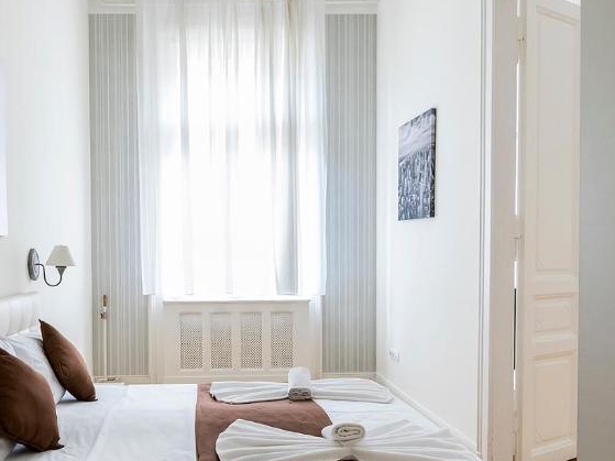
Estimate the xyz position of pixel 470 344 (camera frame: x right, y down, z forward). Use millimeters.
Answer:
(903, 647, 3826)

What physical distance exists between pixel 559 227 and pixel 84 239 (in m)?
3.37

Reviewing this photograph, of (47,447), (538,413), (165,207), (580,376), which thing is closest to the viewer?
(580,376)

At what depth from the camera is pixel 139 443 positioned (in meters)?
2.41

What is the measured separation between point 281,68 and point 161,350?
2.49m

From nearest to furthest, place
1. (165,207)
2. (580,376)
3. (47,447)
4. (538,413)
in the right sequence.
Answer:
(580,376) → (47,447) → (538,413) → (165,207)

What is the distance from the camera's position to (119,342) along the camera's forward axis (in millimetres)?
5369

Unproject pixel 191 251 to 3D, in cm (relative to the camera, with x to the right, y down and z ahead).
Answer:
(-94, 17, 536)

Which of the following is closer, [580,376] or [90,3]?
[580,376]

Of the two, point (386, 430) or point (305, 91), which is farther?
point (305, 91)

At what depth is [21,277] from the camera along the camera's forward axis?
3431 mm

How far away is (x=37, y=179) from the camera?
378cm

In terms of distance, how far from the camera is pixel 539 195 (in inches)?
147

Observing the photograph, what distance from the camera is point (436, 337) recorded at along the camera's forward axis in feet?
14.4

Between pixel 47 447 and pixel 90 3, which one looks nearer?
pixel 47 447

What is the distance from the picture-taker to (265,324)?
5349 millimetres

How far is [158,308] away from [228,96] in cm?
181

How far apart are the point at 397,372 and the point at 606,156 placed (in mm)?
4054

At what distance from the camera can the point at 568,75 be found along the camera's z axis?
386 centimetres

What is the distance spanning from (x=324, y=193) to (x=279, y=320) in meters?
1.10

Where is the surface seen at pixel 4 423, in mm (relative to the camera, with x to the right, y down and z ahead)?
(-1047, 665, 2177)

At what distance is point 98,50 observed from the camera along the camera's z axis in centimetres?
544

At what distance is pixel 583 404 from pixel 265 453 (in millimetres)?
1202
